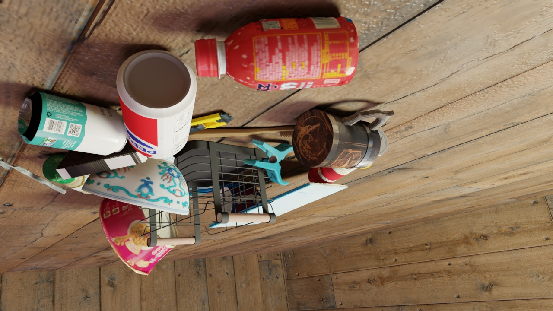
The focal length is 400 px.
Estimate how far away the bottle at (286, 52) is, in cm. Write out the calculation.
Opposite edges: (195, 57), (358, 51)
Physical span across the line of sight ≈ 14.4 cm
Apparent span = √((358 - 195)² + (57 - 51)²) = 163 px
Depth = focal length × physical span / apparent span = 400 × 14.4 / 163 = 35.3 cm
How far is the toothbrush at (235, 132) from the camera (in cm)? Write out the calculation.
Opposite edges: (194, 132), (293, 130)
Physical span across the line of sight ≈ 14.5 cm
Apparent span = √((293 - 194)² + (132 - 130)²) = 99 px
Depth = focal length × physical span / apparent span = 400 × 14.5 / 99 = 58.6 cm
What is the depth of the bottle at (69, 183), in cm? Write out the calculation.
Opposite edges: (44, 162), (87, 178)
Physical span across the line of sight ≈ 7.3 cm
Apparent span = √((87 - 44)² + (178 - 162)²) = 46 px
Depth = focal length × physical span / apparent span = 400 × 7.3 / 46 = 63.5 cm
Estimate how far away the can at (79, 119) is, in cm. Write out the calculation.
Opposite edges: (18, 115), (126, 133)
Physical span across the line of sight ≈ 12.1 cm
Apparent span = √((126 - 18)² + (133 - 115)²) = 109 px
Depth = focal length × physical span / apparent span = 400 × 12.1 / 109 = 44.4 cm
